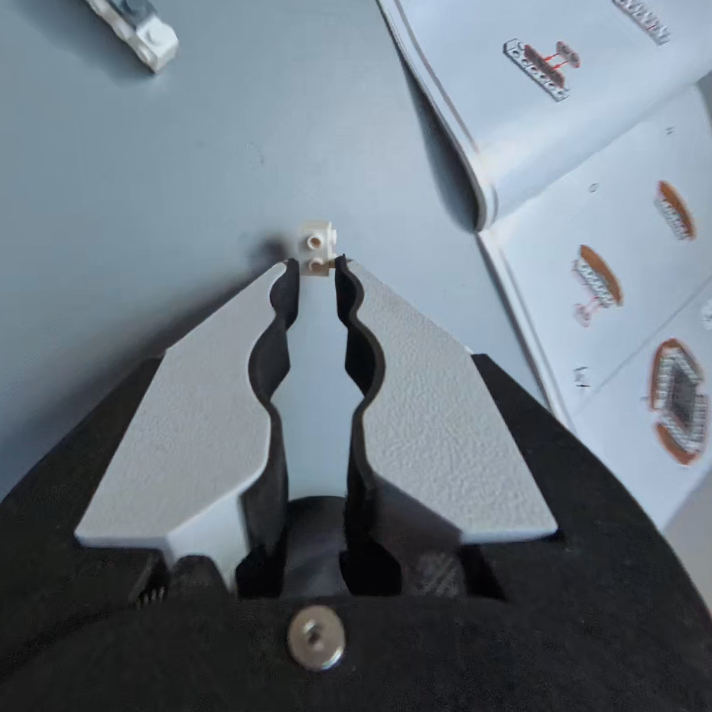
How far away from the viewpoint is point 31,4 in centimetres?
11.3

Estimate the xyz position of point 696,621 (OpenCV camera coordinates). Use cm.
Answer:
(3.9, 3.0, 6.2)

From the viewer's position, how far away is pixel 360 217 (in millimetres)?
169

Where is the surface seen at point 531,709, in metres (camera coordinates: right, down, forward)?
(0.016, 0.033, 0.050)

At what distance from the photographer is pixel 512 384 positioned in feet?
0.303

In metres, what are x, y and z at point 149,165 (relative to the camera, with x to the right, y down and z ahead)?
(-0.063, -0.059, 0.133)

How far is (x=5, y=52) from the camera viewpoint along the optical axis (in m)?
0.112

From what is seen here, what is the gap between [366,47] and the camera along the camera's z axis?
6.39 inches

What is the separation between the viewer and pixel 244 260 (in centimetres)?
15.1

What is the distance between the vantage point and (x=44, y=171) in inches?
4.72

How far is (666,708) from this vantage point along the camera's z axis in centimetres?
5.4

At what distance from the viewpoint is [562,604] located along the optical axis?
6.2cm
